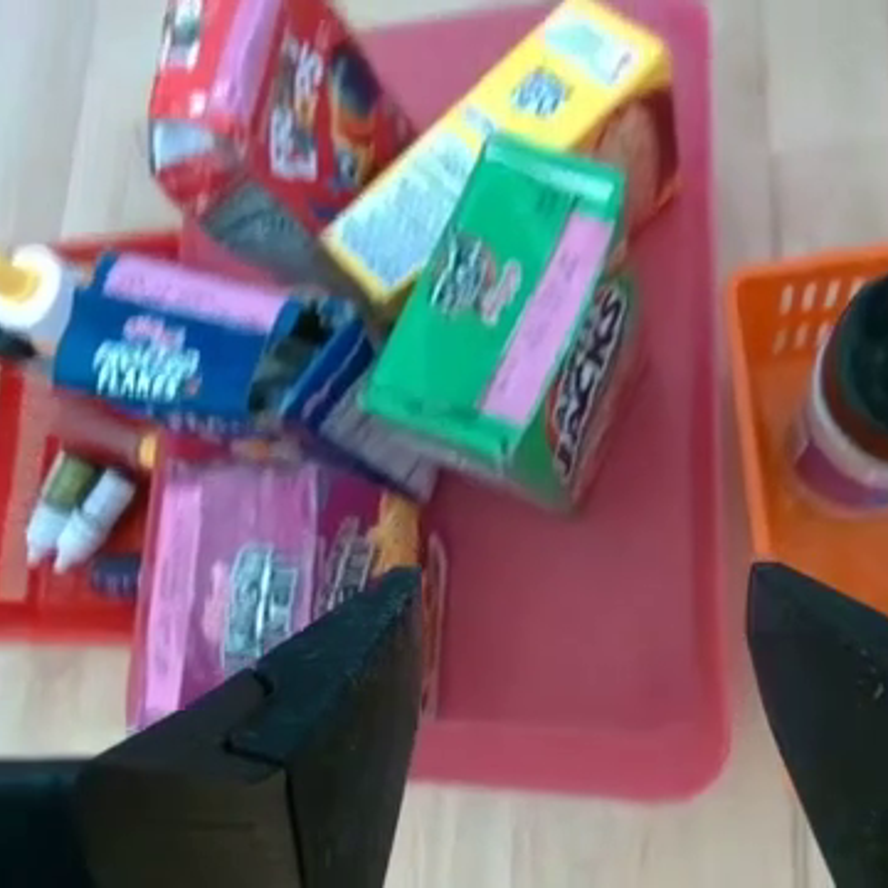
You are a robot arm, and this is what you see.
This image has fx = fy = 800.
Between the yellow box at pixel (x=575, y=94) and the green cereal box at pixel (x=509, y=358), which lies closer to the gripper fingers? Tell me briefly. I'd say the green cereal box.
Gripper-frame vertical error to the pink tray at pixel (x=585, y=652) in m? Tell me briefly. Offset is 0.108 metres down.
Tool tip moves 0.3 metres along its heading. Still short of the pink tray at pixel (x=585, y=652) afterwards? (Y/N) N
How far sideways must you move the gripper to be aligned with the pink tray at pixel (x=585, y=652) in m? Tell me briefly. Estimate: 0.017 metres right.
